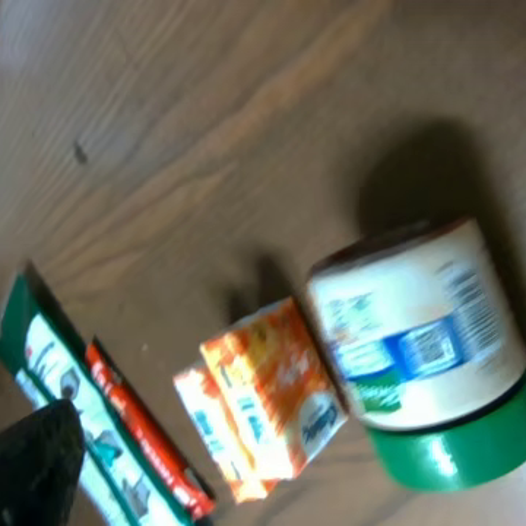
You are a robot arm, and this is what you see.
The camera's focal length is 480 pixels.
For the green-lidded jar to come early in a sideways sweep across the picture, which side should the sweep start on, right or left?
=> right
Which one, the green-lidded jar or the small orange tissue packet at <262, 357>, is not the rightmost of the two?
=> the small orange tissue packet
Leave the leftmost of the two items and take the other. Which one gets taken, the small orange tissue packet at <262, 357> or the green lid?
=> the green lid
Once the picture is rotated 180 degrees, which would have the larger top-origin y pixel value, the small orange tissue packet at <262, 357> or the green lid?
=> the small orange tissue packet
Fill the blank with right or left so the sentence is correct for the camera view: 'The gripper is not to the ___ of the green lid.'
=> right
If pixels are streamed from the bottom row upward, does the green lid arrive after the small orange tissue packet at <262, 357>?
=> no
